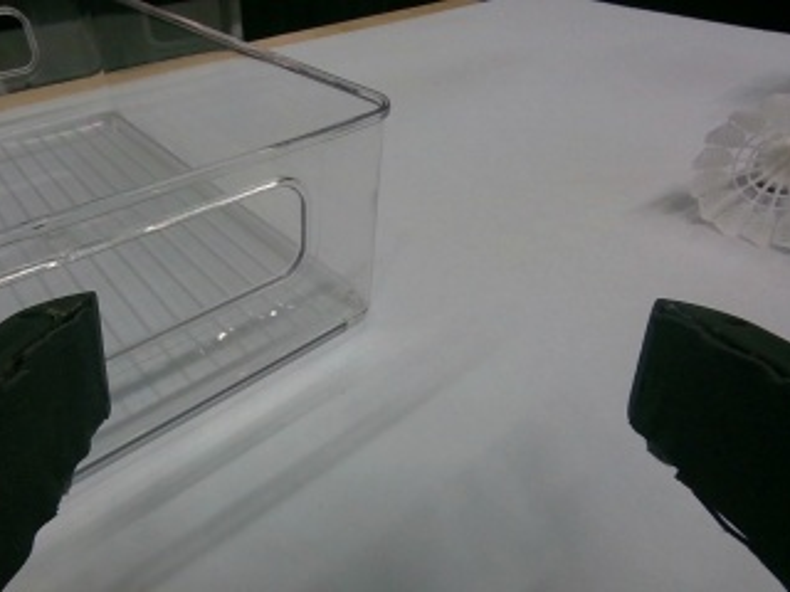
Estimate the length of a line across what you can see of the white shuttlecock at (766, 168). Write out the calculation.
True size ≈ 6.1 cm
Endpoints: (766, 99), (766, 245)
Apparent size = 245 - 99 = 146 px
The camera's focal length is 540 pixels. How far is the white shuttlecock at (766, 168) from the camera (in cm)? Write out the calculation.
Distance from the camera = focal length * true size / apparent size = 540 * 6.1 / 146 = 22.6 cm
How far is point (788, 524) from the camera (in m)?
0.066
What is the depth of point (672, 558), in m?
0.132
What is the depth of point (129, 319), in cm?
19.4
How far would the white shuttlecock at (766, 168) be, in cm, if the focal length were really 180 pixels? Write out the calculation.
Distance from the camera = focal length * true size / apparent size = 180 * 6.1 / 146 = 7.5 cm
